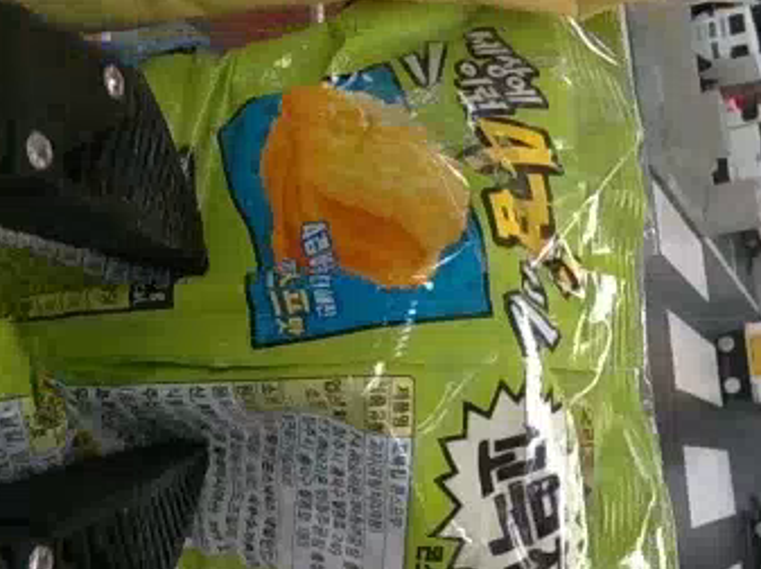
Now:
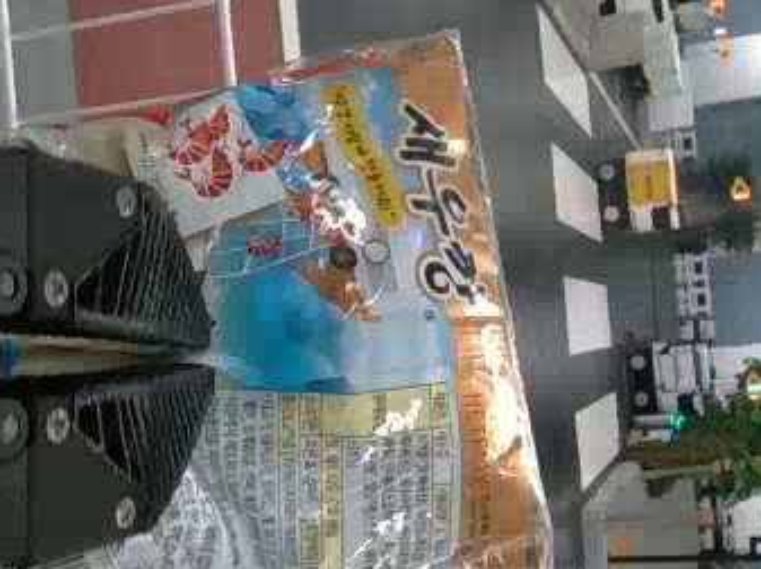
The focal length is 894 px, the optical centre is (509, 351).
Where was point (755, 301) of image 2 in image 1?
out of view
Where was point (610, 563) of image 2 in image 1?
out of view
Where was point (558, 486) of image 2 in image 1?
out of view
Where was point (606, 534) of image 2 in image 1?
out of view
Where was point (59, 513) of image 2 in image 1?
on the gripper
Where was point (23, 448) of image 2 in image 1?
on the gripper
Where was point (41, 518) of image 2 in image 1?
on the gripper
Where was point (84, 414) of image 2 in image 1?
on the gripper
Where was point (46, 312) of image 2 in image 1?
on the gripper
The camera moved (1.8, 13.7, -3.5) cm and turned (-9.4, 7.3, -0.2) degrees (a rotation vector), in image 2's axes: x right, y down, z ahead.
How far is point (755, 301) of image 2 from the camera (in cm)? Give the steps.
Match in image 1: out of view, so can't triangulate
Estimated depth: about 781.1 cm
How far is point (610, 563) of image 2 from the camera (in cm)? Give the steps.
Match in image 1: out of view, so can't triangulate
Estimated depth: about 561.6 cm
